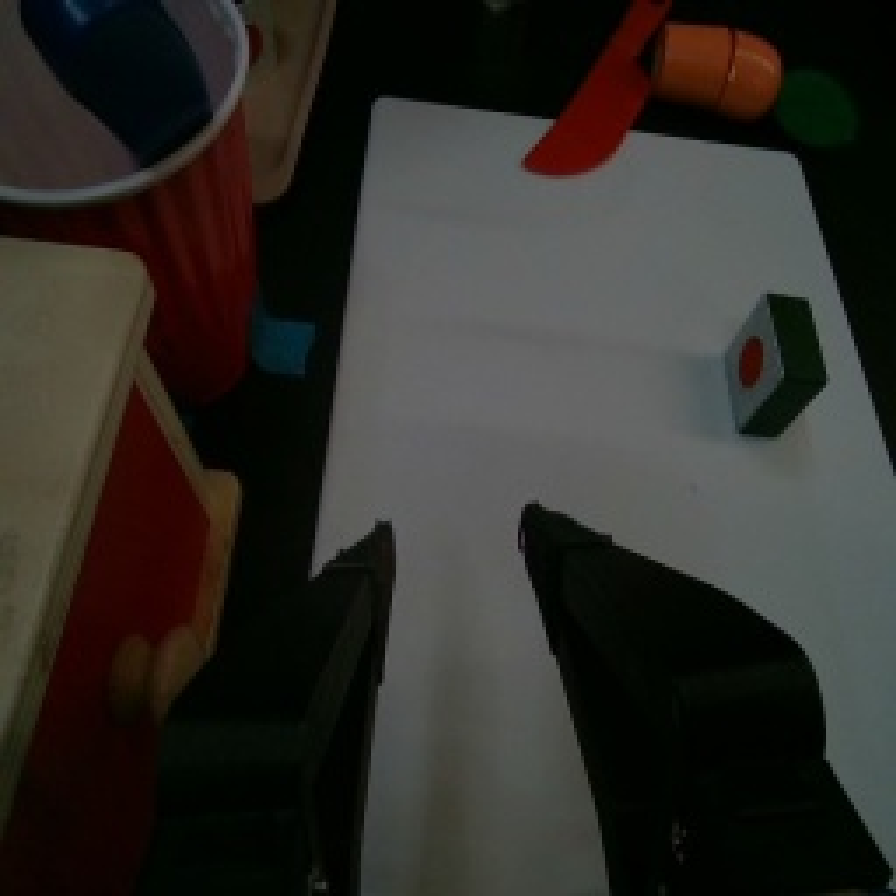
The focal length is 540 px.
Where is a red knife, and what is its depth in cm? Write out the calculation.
Pixel: (596, 124)
Endpoints: (588, 77), (637, 111)
Span in the image = sqrt((637 - 588)^2 + (111 - 77)^2) = 60 px
Real span: about 3.4 cm
Depth = focal length * real span / span in the image = 540 * 3.4 / 60 = 30.6 cm
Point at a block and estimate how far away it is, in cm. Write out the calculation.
Pixel: (771, 365)
Endpoints: (726, 365), (824, 365)
Span in the image = 824 - 726 = 98 px
Real span: about 4.0 cm
Depth = focal length * real span / span in the image = 540 * 4.0 / 98 = 22.0 cm
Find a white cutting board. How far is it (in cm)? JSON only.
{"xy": [512, 337], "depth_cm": 25.7}
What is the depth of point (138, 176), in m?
0.146
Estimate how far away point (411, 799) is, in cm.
18.5
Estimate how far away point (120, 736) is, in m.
0.147
